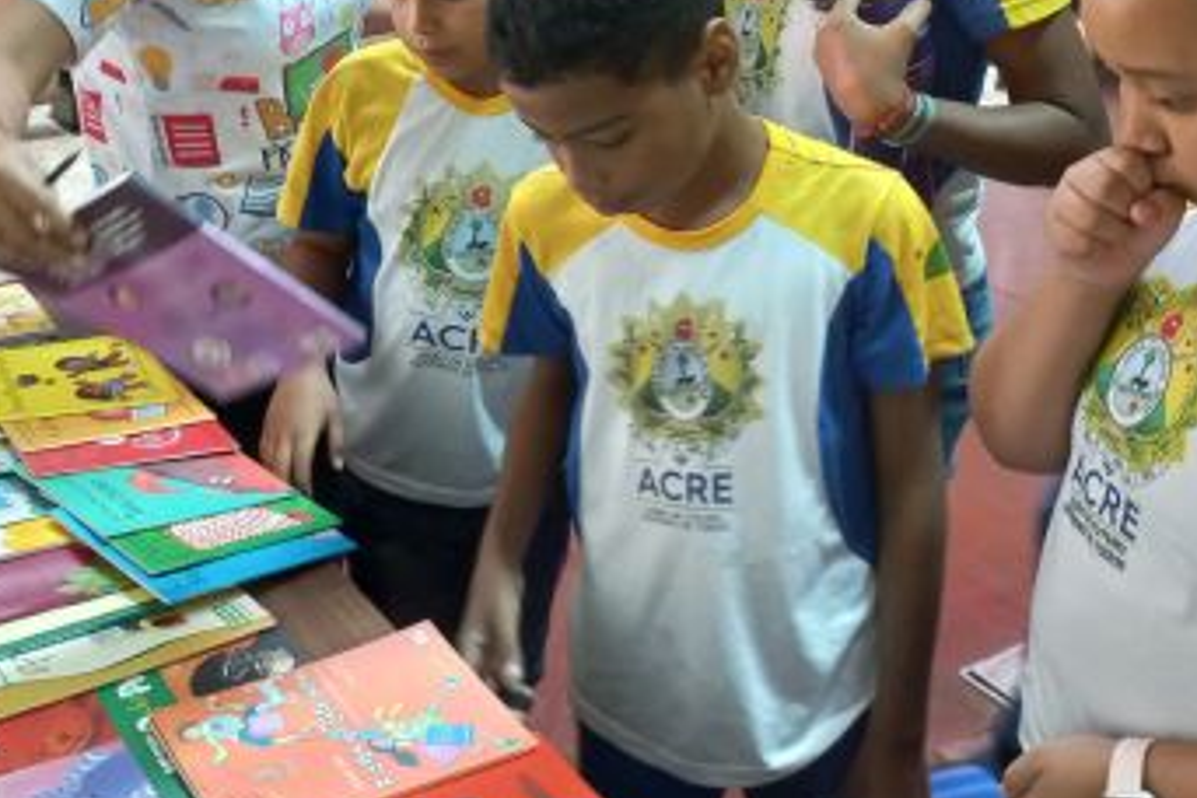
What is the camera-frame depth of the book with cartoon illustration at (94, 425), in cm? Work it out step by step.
Edge pixels: (6, 439), (205, 404)
Actual size across the view ≈ 19.4 cm
Size in pixels = √((205 − 6)² + (439 − 404)²) = 202 px
Focal length ≈ 1410 px
Distance from the camera = focal length × actual size / size in pixels = 1410 × 19.4 / 202 = 135.4 cm
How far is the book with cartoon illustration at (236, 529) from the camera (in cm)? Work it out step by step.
Edge pixels: (126, 559), (326, 509)
Actual size across the view ≈ 17.1 cm
Size in pixels = √((326 − 126)² + (559 − 509)²) = 206 px
Distance from the camera = focal length × actual size / size in pixels = 1410 × 17.1 / 206 = 117.0 cm
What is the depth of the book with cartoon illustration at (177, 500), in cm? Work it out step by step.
Edge pixels: (55, 508), (274, 476)
Actual size across the view ≈ 19.4 cm
Size in pixels = √((274 − 55)² + (508 − 476)²) = 221 px
Distance from the camera = focal length × actual size / size in pixels = 1410 × 19.4 / 221 = 123.8 cm
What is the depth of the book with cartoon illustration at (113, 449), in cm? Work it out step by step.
Edge pixels: (22, 466), (232, 436)
Actual size across the view ≈ 19.7 cm
Size in pixels = √((232 − 22)² + (466 − 436)²) = 212 px
Distance from the camera = focal length × actual size / size in pixels = 1410 × 19.7 / 212 = 131.0 cm
